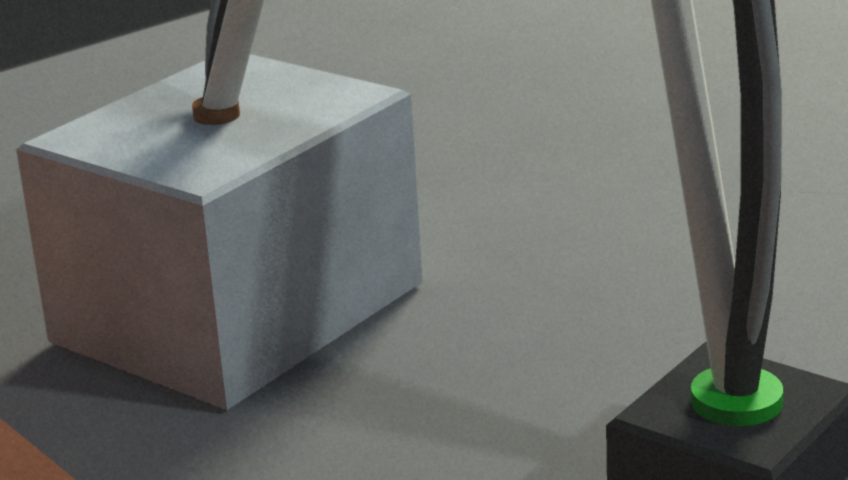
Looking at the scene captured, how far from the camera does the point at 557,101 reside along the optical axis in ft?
2.841

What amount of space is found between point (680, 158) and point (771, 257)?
0.043 metres

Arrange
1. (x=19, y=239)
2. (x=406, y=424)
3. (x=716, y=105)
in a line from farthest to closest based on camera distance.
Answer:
(x=716, y=105), (x=19, y=239), (x=406, y=424)

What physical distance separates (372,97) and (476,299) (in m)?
0.088

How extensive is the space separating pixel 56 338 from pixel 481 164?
216mm

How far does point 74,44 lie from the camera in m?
3.624

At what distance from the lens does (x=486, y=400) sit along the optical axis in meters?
0.630

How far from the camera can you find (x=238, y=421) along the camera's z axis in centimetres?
62.7

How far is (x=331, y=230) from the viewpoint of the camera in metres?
0.654

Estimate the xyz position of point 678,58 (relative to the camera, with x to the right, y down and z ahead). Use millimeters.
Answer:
(76, -54, 555)

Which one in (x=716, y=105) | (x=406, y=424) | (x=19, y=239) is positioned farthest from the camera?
(x=716, y=105)

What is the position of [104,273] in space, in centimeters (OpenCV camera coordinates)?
(-11.1, 1.2, 64.3)

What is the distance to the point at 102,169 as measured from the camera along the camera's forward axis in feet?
2.046

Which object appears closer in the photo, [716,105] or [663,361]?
[663,361]

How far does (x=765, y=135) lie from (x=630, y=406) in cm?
9.5

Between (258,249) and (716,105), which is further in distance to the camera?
(716,105)

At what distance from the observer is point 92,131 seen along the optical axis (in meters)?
0.652

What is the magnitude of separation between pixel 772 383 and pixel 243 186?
18.2cm

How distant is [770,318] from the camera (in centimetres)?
67.0

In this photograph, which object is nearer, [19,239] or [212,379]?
[212,379]

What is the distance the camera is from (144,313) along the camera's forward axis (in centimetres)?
63.8

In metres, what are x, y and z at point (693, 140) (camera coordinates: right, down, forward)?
(0.081, -0.030, 0.556)

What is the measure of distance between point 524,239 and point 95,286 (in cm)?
17.9
